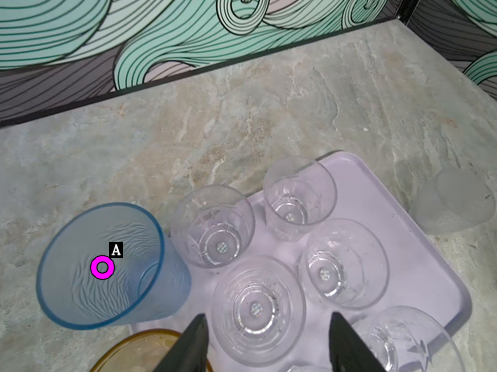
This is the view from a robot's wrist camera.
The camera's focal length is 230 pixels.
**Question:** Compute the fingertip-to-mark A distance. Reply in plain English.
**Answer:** About 7.8 inches straight-line.

